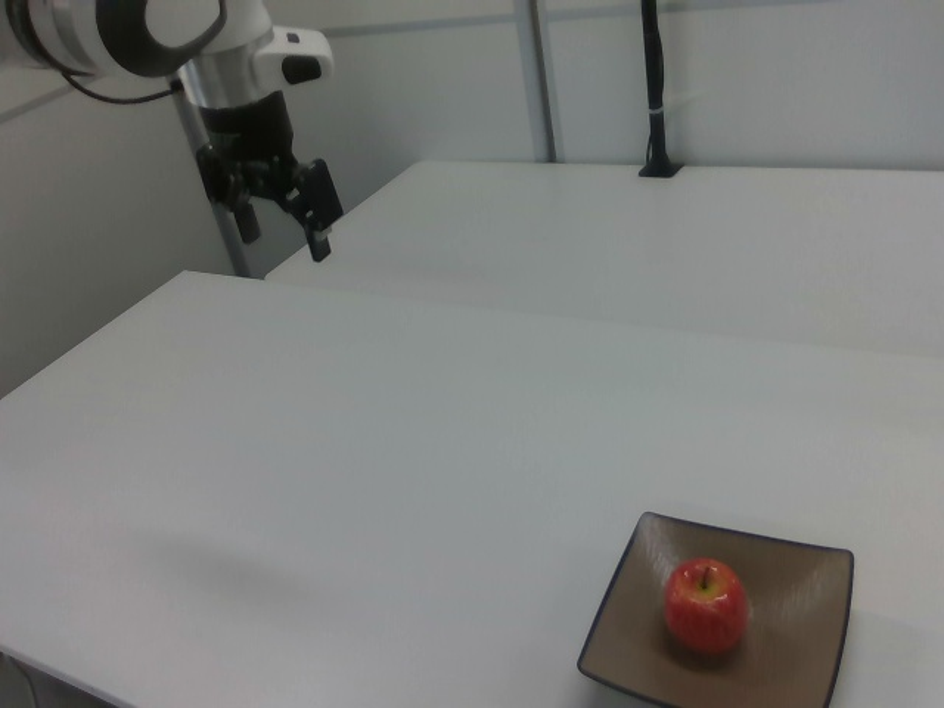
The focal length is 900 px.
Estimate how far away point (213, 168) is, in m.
0.866
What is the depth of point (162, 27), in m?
0.648
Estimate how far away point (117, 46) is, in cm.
63.9
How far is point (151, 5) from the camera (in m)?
0.635
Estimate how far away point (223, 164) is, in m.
0.867
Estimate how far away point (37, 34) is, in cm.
66.5
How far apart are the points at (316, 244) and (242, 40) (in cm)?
20.3
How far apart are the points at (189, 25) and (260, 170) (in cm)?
18.2
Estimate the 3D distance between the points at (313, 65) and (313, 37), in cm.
3.9
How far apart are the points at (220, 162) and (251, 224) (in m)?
0.074
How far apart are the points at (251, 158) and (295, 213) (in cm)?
6.8
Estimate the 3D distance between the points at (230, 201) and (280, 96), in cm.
13.4
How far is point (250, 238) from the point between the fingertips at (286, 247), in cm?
4.4
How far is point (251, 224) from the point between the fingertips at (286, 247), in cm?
4.6
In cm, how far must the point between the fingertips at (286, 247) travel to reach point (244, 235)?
4.7
